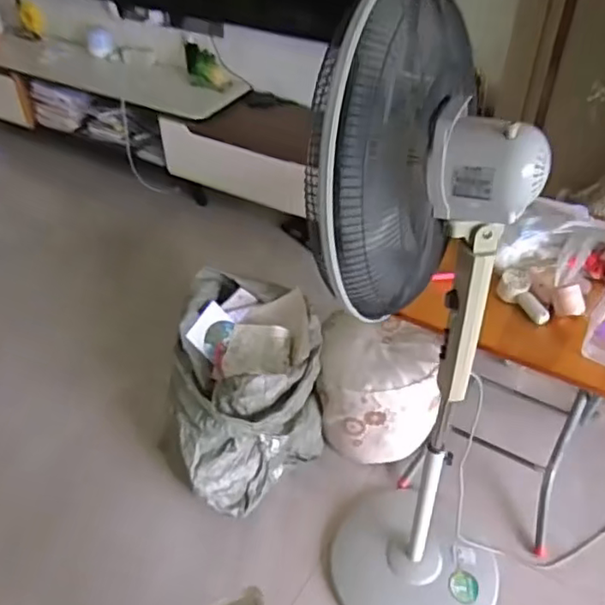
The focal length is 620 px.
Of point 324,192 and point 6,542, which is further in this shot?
point 6,542

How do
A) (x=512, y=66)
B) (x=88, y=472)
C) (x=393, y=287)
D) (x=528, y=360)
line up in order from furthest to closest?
(x=512, y=66) → (x=88, y=472) → (x=528, y=360) → (x=393, y=287)

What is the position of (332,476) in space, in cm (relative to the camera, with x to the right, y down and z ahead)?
(8.3, 47.6, 168.7)

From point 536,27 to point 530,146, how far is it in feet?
4.654

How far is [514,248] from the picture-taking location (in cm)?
134.0

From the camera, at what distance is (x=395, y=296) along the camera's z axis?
36.83 inches

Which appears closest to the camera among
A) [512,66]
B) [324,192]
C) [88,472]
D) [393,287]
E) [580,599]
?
[324,192]

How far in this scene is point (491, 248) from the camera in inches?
33.85

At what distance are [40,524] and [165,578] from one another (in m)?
0.383

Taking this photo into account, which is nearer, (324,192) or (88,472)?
(324,192)

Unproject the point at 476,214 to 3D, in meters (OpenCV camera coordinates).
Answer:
(0.220, -0.111, 0.775)

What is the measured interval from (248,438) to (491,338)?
65.8 centimetres

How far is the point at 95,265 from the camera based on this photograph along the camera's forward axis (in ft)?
8.559

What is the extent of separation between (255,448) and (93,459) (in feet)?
1.541

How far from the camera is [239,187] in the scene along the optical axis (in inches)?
114.16

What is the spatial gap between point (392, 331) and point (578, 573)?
0.765 m

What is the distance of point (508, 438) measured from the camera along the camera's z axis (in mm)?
1649

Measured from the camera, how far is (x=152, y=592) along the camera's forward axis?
1497 millimetres

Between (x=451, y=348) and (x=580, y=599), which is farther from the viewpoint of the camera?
(x=580, y=599)

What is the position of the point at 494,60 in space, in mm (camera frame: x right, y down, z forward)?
(640, -805, 2046)

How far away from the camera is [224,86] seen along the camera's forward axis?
2.578 meters

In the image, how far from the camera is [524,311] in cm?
127.2

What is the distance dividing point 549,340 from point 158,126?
202.9 centimetres
